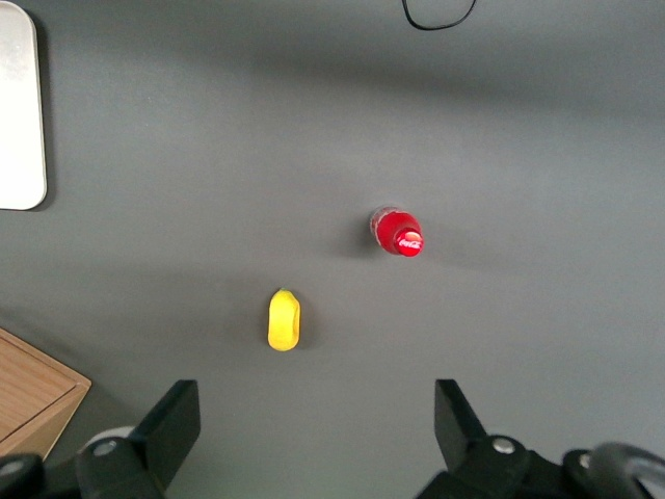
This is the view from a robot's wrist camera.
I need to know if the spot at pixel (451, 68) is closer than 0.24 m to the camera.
Nope.
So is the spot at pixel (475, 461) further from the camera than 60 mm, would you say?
Yep.
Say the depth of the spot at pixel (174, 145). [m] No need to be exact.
Looking through the camera, the spot at pixel (174, 145) is about 0.57 m away.
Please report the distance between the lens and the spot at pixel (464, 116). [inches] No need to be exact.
Relative to the camera, the spot at pixel (464, 116) sits at a depth of 23 in.
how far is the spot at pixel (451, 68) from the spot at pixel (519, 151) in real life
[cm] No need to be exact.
The actual distance between the spot at pixel (519, 151) and the spot at pixel (451, 68) is close to 15 cm.
